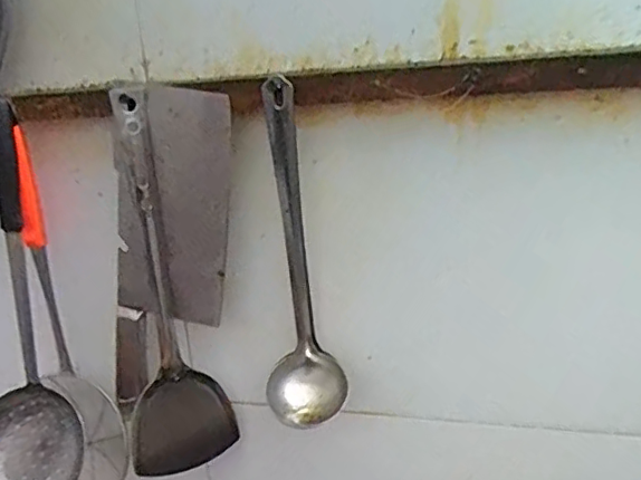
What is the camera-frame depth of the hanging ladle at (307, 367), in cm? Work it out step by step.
Edges: (291, 84), (296, 428)
True span across the line of sight ≈ 27.7 cm
Apparent span = √((296 − 291)² + (428 − 84)²) = 344 px
Focal length ≈ 650 px
Depth = focal length × true span / apparent span = 650 × 27.7 / 344 = 52.3 cm
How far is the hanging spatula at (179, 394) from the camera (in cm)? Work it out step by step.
Edges: (139, 87), (160, 477)
True span across the line of sight ≈ 33.6 cm
Apparent span = √((160 − 139)² + (477 − 87)²) = 391 px
Depth = focal length × true span / apparent span = 650 × 33.6 / 391 = 55.9 cm
